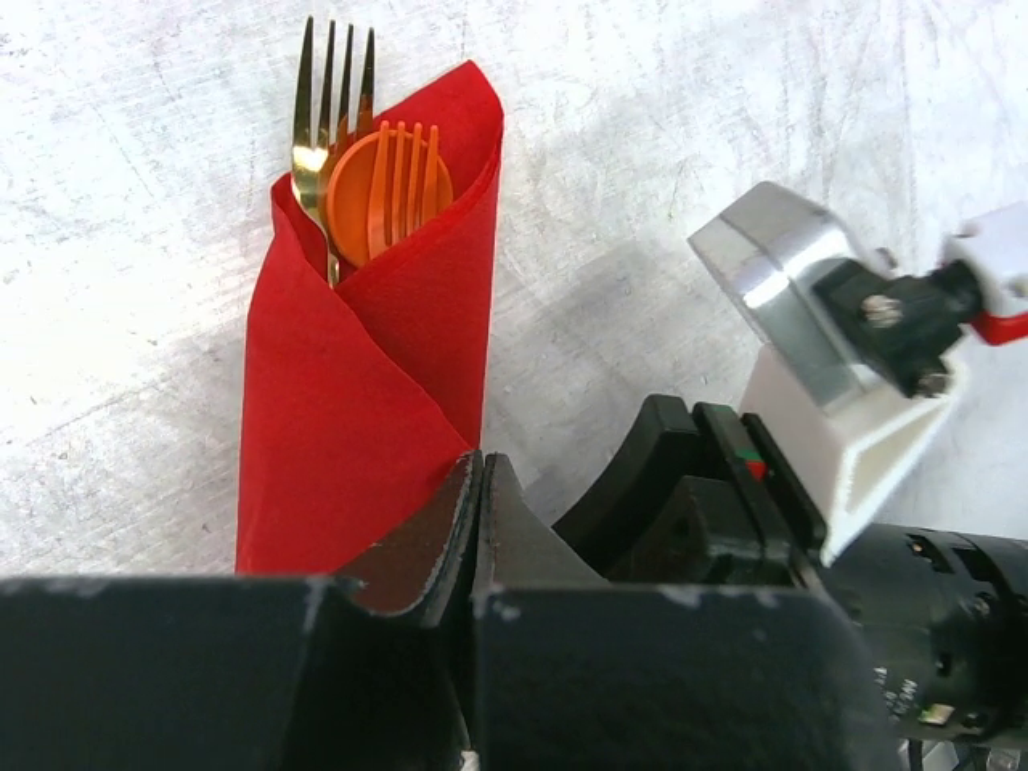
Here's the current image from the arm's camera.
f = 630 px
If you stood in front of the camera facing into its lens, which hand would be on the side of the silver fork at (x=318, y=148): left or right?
right
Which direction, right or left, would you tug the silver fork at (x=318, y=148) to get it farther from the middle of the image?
left
